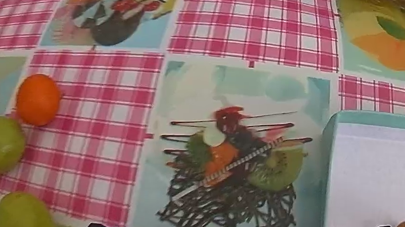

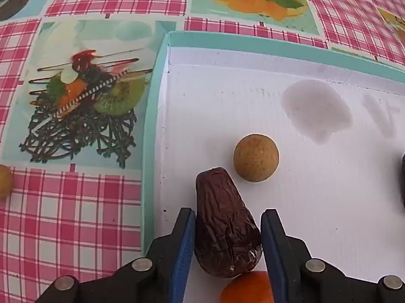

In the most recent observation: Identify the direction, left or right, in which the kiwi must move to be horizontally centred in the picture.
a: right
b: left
a: right
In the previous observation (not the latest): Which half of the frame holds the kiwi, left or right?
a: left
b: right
b: right
